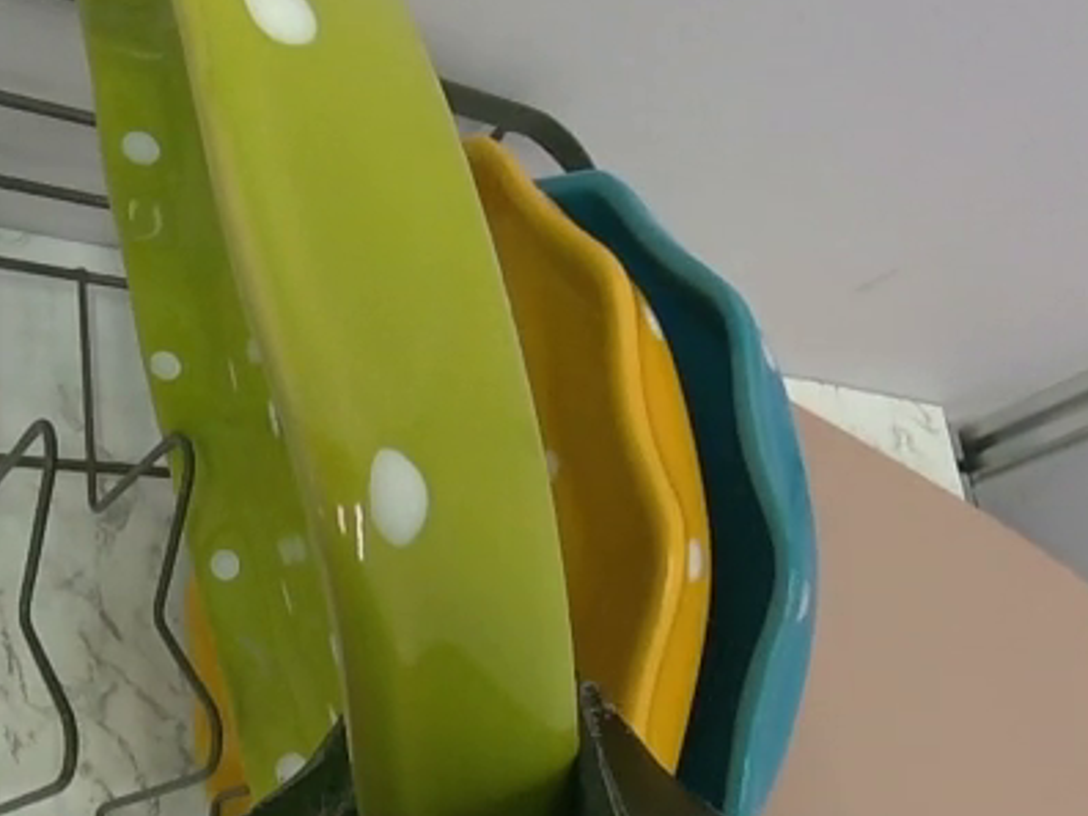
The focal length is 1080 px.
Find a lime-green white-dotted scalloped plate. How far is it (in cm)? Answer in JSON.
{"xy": [311, 386], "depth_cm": 8.8}
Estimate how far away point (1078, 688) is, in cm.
54.3
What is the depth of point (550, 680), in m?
0.10
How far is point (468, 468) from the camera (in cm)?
9.6
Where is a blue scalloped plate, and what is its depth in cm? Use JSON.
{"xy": [751, 523], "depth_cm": 19.2}
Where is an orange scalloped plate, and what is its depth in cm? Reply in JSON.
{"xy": [600, 468], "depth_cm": 18.1}
